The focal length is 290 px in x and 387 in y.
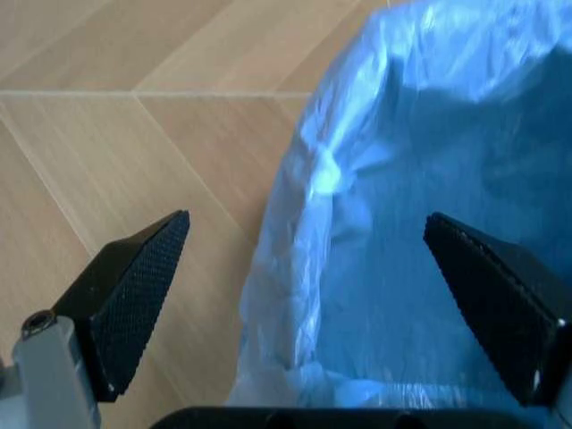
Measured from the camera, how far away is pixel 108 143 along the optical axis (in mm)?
389

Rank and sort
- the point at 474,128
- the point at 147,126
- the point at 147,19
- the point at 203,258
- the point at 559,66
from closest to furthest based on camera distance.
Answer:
1. the point at 559,66
2. the point at 474,128
3. the point at 203,258
4. the point at 147,126
5. the point at 147,19

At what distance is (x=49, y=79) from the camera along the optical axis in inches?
16.43

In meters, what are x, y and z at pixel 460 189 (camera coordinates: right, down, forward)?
(0.120, -0.012, 0.192)

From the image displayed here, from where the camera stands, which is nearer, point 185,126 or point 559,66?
point 559,66

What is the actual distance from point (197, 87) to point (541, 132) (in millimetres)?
397

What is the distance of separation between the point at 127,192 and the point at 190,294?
134 mm

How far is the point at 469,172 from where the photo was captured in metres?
0.186

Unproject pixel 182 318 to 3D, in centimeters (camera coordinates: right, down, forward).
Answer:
(-11.5, 8.9, 32.5)

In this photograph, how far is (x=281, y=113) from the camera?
417mm

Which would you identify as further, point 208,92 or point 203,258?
point 208,92

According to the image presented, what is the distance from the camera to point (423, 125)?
16.7cm

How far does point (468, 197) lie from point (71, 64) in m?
0.529

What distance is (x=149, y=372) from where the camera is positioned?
12.02 inches

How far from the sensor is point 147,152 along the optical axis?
0.388 metres

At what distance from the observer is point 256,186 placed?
0.377m

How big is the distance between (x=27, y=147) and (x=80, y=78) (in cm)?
10.2
